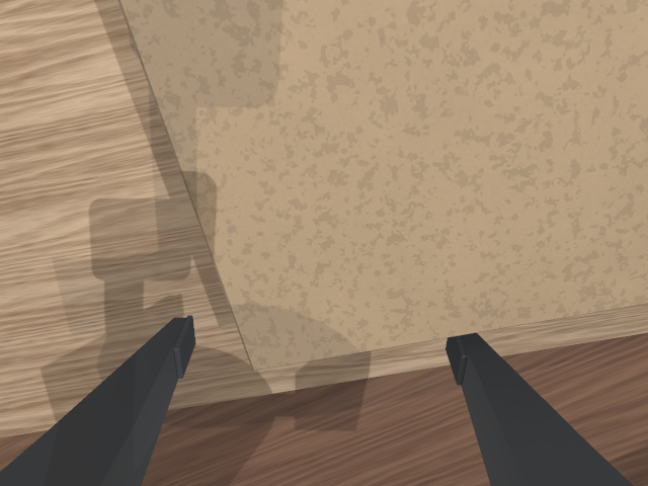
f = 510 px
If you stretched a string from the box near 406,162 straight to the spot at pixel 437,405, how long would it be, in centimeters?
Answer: Best guess: 18.0cm.
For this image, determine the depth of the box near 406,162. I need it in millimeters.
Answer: The camera is 117mm from the box near 406,162.
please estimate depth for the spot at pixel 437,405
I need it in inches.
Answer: The spot at pixel 437,405 sits about 10.2in away.
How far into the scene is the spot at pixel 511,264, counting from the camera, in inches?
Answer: I'd estimate 5.1in.
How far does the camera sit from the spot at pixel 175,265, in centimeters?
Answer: 22.2cm.
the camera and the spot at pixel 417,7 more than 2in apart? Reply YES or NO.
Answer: YES
